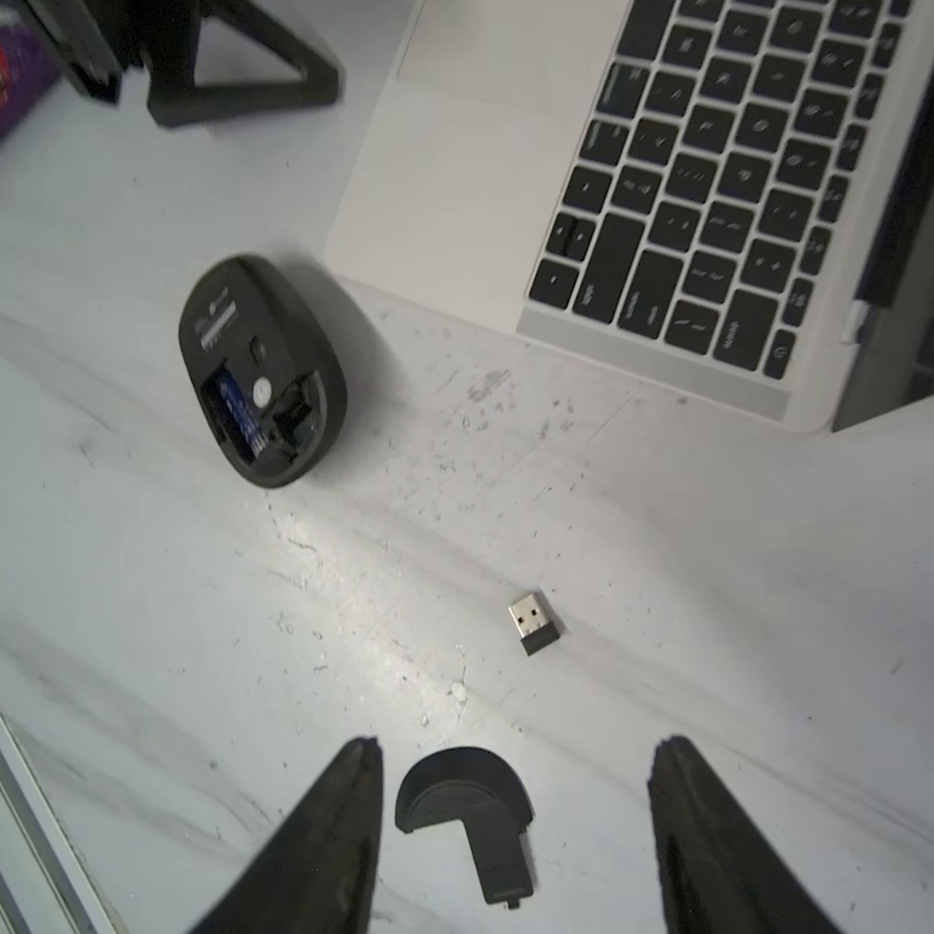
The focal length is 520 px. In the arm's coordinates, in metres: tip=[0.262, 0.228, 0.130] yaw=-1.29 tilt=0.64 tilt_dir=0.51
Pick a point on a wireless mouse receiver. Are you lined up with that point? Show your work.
Wireless mouse receiver: at (535, 624)
Spot straight below the gripper: (568, 653)
Error right in the picture ~ -0.012 m
Error up in the picture ~ 0.011 m
Picture right, in the arm's axes = (cos(yaw), sin(yaw)) = (cos(-1.29), sin(-1.29)) = (0.277, -0.961)
Picture up, in the arm's axes = (-sin(yaw), cos(yaw)) = (0.961, 0.277)
Move = error right * picture right + error up * picture up = -0.012 * (0.277, -0.961) + 0.011 * (0.961, 0.277) = (0.007, 0.015) m
Goal = tip + move = (0.262, 0.228) + (0.007, 0.015) = (0.269, 0.243) m
Length of the move = sqrt(0.007**2 + 0.015**2) = 0.017 m
Lined up (within 0.02 m)? 0.017 < 0.02, so yes
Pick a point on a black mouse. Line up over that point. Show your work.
Black mouse: at (263, 371)
Spot straight below the gripper: (568, 653)
Error right in the picture ~ -0.121 m
Error up in the picture ~ 0.104 m
Picture right, in the arm's axes = (cos(yaw), sin(yaw)) = (cos(-1.29), sin(-1.29)) = (0.277, -0.961)
Picture up, in the arm's axes = (-sin(yaw), cos(yaw)) = (0.961, 0.277)
Move = error right * picture right + error up * picture up = -0.121 * (0.277, -0.961) + 0.104 * (0.961, 0.277) = (0.066, 0.145) m
Goal = tip + move = (0.262, 0.228) + (0.066, 0.145) = (0.328, 0.373) m
Length of the move = sqrt(0.066**2 + 0.145**2) = 0.159 m
Lined up already (within 0.02 m)? 0.159 >= 0.02, so no
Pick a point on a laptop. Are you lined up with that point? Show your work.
Laptop: at (461, 161)
Spot straight below the gripper: (568, 653)
Error right in the picture ~ -0.046 m
Error up in the picture ~ 0.200 m
Picture right, in the arm's axes = (cos(yaw), sin(yaw)) = (cos(-1.29), sin(-1.29)) = (0.277, -0.961)
Picture up, in the arm's axes = (-sin(yaw), cos(yaw)) = (0.961, 0.277)
Move = error right * picture right + error up * picture up = -0.046 * (0.277, -0.961) + 0.200 * (0.961, 0.277) = (0.179, 0.100) m
Goal = tip + move = (0.262, 0.228) + (0.179, 0.100) = (0.441, 0.328) m
Length of the move = sqrt(0.179**2 + 0.100**2) = 0.205 m
Lined up (within 0.02 m)? 0.205 >= 0.02, so no
